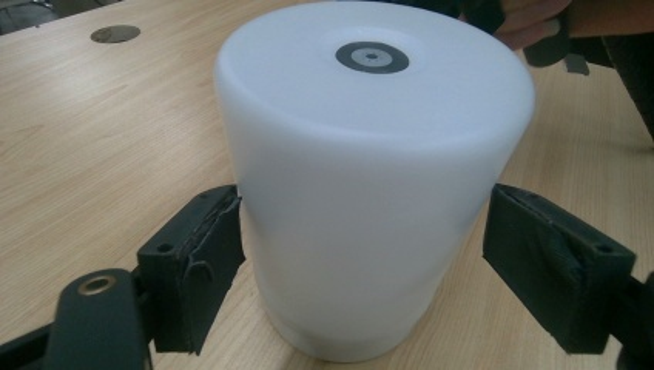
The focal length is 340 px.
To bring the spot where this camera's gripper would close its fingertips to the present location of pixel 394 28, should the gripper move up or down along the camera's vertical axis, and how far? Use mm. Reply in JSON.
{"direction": "up", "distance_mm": 48}

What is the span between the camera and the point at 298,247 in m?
0.09

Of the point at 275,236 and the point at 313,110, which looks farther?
the point at 275,236

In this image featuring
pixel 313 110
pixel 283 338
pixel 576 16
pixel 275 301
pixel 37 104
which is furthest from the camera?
pixel 37 104

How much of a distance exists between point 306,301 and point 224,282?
3.3 cm

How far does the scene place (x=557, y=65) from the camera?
36.1 cm

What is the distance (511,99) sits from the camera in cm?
6.7

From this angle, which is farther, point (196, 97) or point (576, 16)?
point (196, 97)

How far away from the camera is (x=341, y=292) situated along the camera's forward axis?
0.10 m

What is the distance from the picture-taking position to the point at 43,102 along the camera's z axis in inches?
10.67

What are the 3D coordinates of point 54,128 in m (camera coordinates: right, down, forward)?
(-0.204, -0.042, 0.248)

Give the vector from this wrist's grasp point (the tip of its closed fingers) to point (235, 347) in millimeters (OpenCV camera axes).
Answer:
(-51, 65, 36)

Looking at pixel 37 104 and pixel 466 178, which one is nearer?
pixel 466 178

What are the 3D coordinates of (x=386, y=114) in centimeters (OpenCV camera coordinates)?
(1.1, -1.3, 6.1)

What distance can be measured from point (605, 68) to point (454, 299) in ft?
1.18

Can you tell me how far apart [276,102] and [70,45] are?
40.1 centimetres

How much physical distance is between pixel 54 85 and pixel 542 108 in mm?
431

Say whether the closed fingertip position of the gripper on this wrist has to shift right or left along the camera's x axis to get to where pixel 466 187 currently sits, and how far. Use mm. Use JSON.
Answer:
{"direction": "right", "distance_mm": 19}

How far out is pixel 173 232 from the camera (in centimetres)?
6.9

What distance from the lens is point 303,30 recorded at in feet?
0.27

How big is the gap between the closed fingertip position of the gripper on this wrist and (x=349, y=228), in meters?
0.03

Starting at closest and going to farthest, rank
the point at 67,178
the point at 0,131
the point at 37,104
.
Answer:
the point at 67,178
the point at 0,131
the point at 37,104

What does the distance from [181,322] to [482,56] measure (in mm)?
87

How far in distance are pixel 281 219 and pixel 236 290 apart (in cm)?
10.5

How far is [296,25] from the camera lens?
0.09 meters

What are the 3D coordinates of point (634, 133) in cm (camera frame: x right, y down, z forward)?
(25.9, -4.4, 28.0)

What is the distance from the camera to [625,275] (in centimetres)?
6.1
